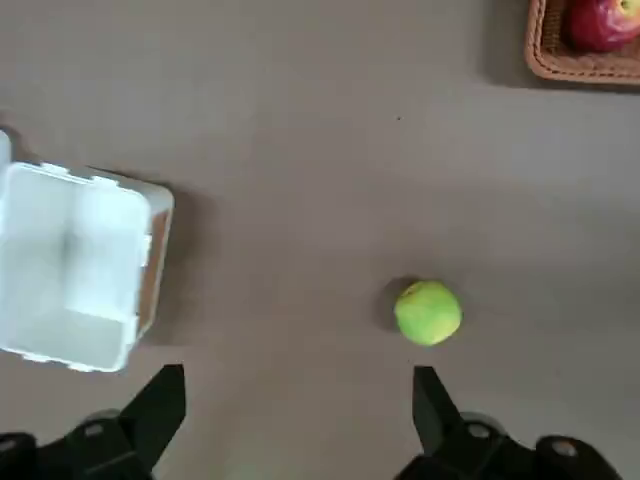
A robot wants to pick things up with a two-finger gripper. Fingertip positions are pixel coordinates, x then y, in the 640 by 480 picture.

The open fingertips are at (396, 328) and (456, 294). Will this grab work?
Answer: Yes

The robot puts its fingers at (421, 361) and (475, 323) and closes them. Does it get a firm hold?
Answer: No

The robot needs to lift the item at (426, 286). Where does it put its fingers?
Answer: [[398, 330], [455, 292]]

